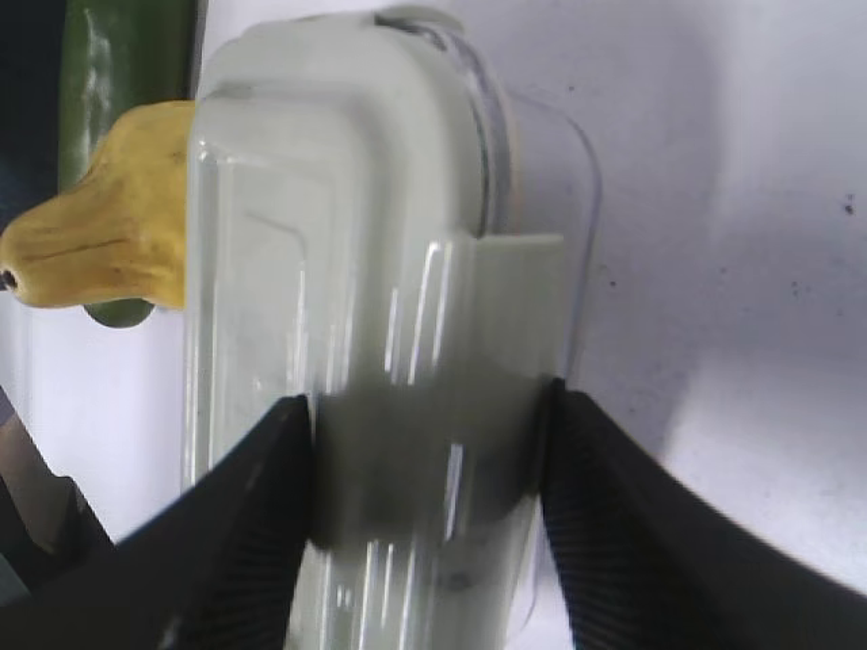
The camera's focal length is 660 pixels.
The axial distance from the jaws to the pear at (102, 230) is 0.08 metres.
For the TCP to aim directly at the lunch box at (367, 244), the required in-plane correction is 0.01 metres left and 0.04 metres up.
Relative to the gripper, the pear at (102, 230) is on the left.
